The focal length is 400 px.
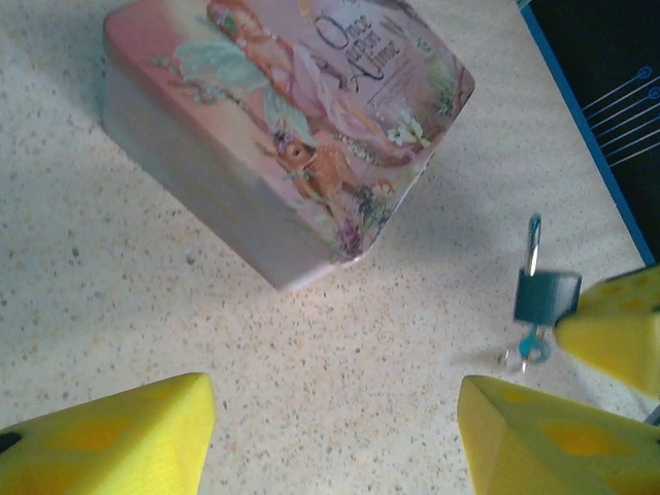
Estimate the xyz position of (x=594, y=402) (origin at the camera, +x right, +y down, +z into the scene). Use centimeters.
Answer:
(28.2, 16.6, 42.3)

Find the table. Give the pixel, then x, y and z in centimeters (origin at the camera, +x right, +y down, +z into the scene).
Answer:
[125,310], at (-11.9, 3.7, 23.2)

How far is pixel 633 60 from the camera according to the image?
630 mm

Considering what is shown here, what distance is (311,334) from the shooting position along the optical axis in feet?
0.939

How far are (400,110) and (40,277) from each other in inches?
9.71

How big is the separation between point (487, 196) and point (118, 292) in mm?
381

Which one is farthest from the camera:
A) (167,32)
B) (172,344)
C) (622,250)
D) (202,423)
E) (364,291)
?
(622,250)

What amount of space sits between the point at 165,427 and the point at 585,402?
0.474 meters

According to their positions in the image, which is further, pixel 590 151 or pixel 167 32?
pixel 590 151

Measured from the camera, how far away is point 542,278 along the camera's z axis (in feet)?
0.568

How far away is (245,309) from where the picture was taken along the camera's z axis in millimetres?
269

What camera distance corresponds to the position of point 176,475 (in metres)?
0.076

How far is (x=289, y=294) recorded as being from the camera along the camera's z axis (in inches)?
11.35

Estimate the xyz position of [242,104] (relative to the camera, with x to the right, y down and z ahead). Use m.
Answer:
(-0.047, -0.077, 0.216)

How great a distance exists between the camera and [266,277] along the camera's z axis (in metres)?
0.280

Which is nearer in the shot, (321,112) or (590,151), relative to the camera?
(321,112)

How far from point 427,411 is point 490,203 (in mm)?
247

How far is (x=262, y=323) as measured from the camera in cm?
27.1
